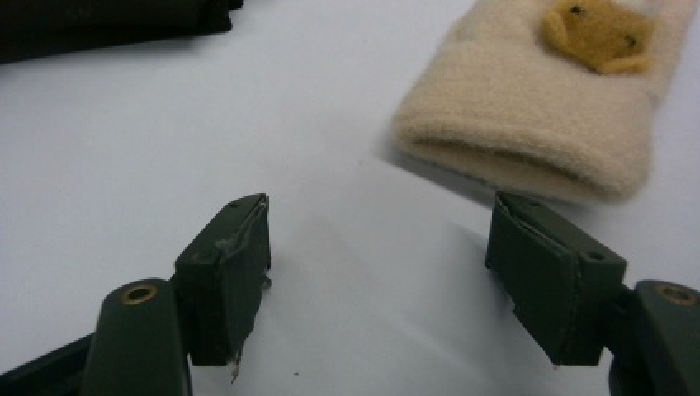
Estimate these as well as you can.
depth of the cream glove seen at <537, 132> ... 105 mm
pixel <131, 86> depth from viewpoint ... 157 mm
pixel <563, 243> camera distance ... 69 mm
